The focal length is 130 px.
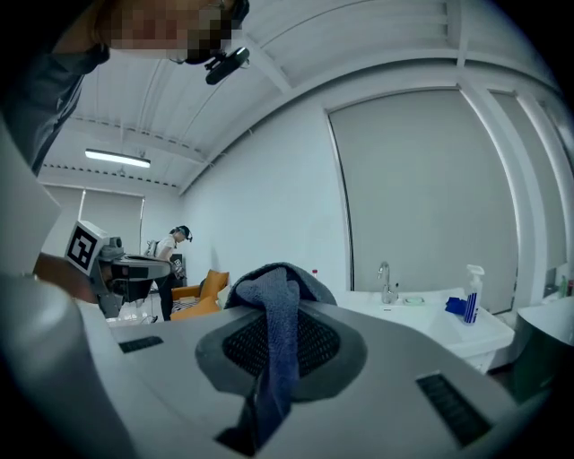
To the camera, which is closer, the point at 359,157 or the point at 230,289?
the point at 359,157

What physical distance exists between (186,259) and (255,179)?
2.77m

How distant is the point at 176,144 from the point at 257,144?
151.9cm

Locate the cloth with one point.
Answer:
(274, 308)

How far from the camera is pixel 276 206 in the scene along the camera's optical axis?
1.28 metres

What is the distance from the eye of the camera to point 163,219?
9.358 feet

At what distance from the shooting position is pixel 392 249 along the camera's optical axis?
2.742 feet

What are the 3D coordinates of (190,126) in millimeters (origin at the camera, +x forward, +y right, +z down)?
(1431, -1390, -1528)

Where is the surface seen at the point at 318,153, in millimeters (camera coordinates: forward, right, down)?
(1056, 282, -671)

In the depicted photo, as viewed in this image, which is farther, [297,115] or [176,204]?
[176,204]

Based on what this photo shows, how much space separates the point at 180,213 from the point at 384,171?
4.37 metres

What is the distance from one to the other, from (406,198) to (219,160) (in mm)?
2669

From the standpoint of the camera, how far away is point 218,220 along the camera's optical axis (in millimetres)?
1944

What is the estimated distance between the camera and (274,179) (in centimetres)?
132.1

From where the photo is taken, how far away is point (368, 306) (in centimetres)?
64.4

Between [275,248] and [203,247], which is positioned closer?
[275,248]

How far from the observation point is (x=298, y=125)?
1.20m

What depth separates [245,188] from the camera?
5.239 ft
